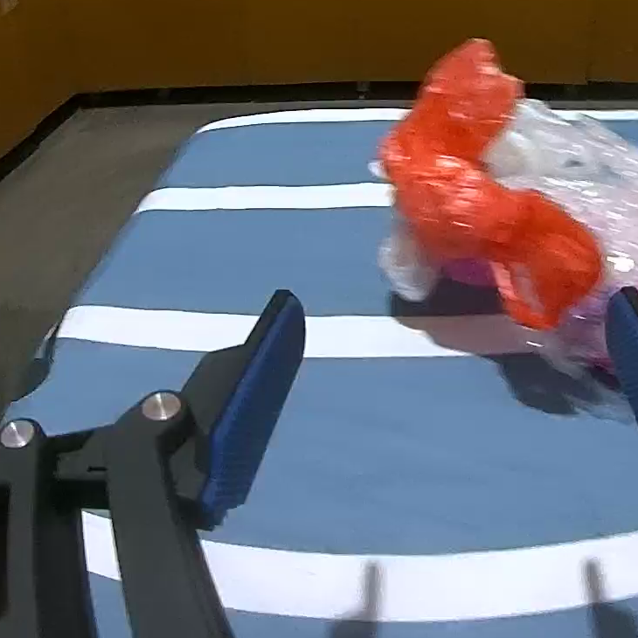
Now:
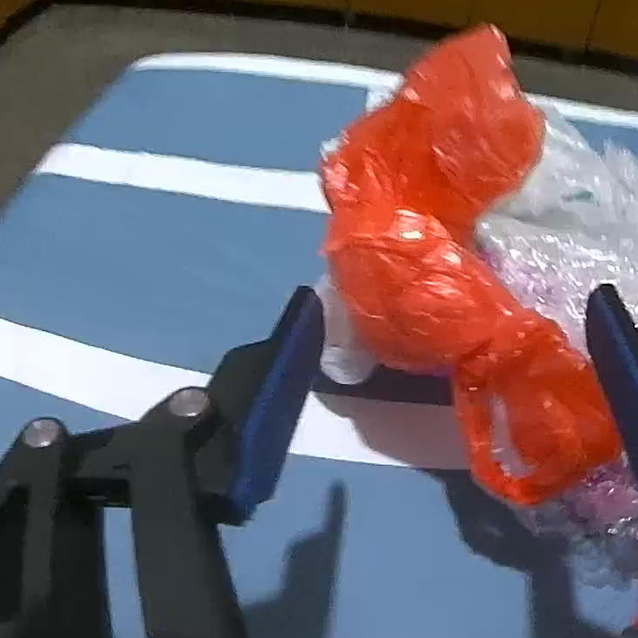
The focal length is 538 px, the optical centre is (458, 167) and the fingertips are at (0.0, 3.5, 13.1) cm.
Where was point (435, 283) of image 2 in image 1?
[466, 193]
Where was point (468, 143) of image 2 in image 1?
[473, 105]
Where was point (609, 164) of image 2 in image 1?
[585, 131]
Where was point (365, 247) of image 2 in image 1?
[419, 179]
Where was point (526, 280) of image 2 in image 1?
[528, 186]
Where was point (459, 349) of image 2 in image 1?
[488, 228]
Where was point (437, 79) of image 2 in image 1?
[454, 75]
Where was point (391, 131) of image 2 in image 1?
[427, 114]
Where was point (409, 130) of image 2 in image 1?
[438, 109]
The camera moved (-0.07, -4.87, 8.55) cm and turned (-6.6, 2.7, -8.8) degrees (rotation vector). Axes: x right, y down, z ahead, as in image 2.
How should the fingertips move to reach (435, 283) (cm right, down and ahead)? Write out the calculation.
Match in image 1: (466, 193)
Lens distortion: small
Corrected for the turn = (466, 193) rotated by (6.6, -2.7, 8.8) degrees = (441, 130)
Parallax in y = 130 - 283 = -153 px
Pixels from centre = 130 - 167 = -37 px
Depth = (focal length * move down - pixels from centre * move ahead) / parallax = (538 * (-4.87) - (-37) * 8.55) / (-153) = (-2620.06 - (-316.35)) / (-153) = -2303.71 / (-153) = 15.1 cm
Right of the camera = (x - centre x) * depth / focal length = (435 - 458) * 15.1 / 538 = -0.6 cm
Down from the camera = (y - centre y) * depth / focal length = (283 - 167) * 15.1 / 538 = 3.3 cm
Offset = (right, down, depth) - fingertips = (-0.6, 3.3, 15.1) - (0.0, 3.5, 13.1) = (-0.6, -0.2, 2.0) cm
Between the fingers? no
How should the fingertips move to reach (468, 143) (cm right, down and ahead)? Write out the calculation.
Match in image 1: (473, 105)
Lens distortion: small
Corrected for the turn = (473, 105) rotated by (6.6, -2.7, 8.8) degrees = (462, 43)
Parallax in y = 43 - 143 = -100 px
Pixels from centre = 43 - 167 = -124 px
Depth = (focal length * move down - pixels from centre * move ahead) / parallax = (538 * (-4.87) - (-124) * 8.55) / (-100) = (-2620.06 - (-1060.2)) / (-100) = -1559.86 / (-100) = 15.6 cm
Right of the camera = (x - centre x) * depth / focal length = (468 - 458) * 15.6 / 538 = 0.3 cm
Down from the camera = (y - centre y) * depth / focal length = (143 - 167) * 15.6 / 538 = -0.7 cm
Offset = (right, down, depth) - fingertips = (0.3, -0.7, 15.6) - (0.0, 3.5, 13.1) = (0.3, -4.2, 2.5) cm
Between the fingers? no
